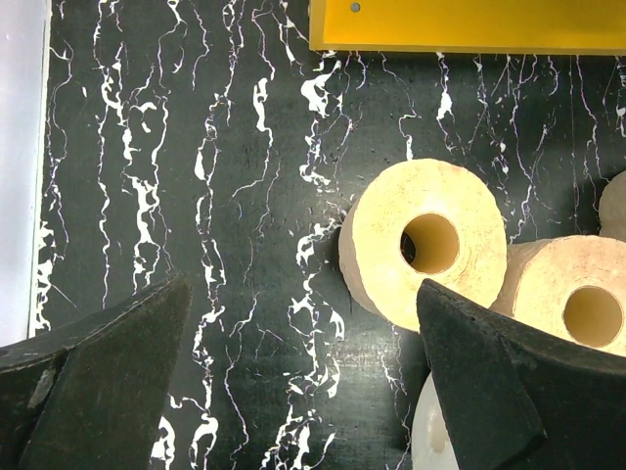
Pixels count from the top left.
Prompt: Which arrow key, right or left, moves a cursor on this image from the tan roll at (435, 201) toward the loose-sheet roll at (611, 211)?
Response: right

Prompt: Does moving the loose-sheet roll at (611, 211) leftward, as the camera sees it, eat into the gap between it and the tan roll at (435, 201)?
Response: yes

